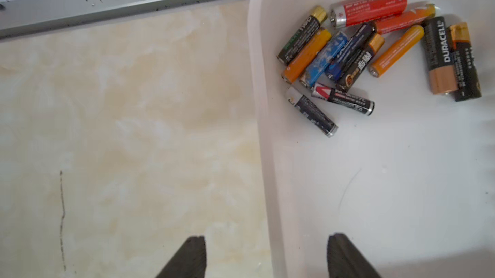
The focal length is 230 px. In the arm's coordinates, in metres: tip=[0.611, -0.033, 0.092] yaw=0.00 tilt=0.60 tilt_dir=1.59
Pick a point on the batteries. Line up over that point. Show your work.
Batteries: pixel (370, 46)
Spot straight below the gripper: (265, 213)
Error right in the image ≈ 0.070 m
Error up in the image ≈ 0.109 m
Image right, in the arm's axes = (cos(yaw), sin(yaw)) = (cos(0.00), sin(0.00)) = (1.000, 0.000)
Image up, in the arm's axes = (-sin(yaw), cos(yaw)) = (0.000, 1.000)
Move = error right * image right + error up * image up = 0.070 * (1.000, 0.000) + 0.109 * (0.000, 1.000) = (0.070, 0.109) m
New position = tip + move = (0.611, -0.033) + (0.070, 0.109) = (0.681, 0.076) m
Length of the move = sqrt(0.070^2 + 0.109^2) = 0.130 m
Lined up before moving (within 0.02 m)? 0.130 >= 0.02, so no
